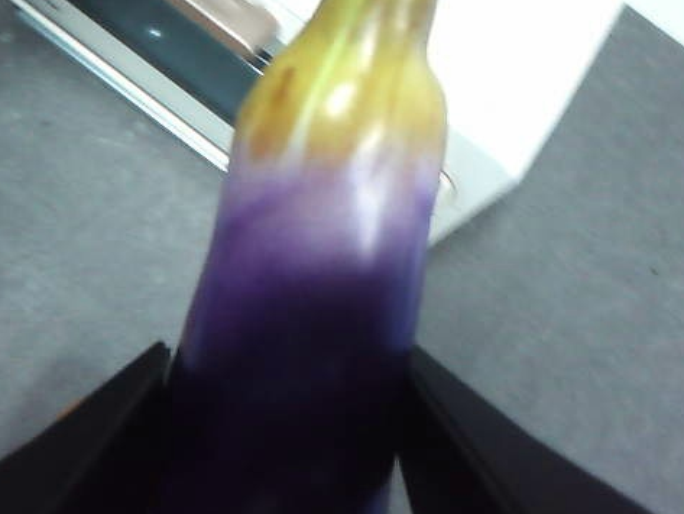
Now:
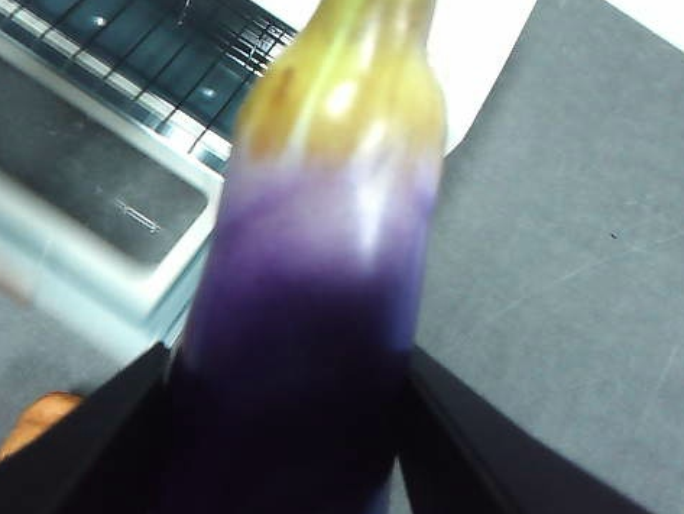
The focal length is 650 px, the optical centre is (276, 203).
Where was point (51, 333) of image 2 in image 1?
[90, 337]
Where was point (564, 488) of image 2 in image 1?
on the gripper
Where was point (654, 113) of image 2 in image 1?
out of view
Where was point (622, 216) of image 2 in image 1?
[664, 251]
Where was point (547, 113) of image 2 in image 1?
[593, 142]
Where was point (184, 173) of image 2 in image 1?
hidden
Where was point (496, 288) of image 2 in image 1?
[531, 318]
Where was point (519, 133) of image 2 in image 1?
[564, 161]
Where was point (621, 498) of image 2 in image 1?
on the gripper
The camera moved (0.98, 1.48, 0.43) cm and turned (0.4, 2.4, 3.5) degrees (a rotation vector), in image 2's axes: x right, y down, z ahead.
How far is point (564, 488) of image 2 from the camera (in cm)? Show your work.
Same point in image 1: it moves with the camera, so can't triangulate
Estimated depth ≈ 7.2 cm
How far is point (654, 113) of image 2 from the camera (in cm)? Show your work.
Same point in image 1: out of view, so can't triangulate
Estimated depth ≈ 65.7 cm
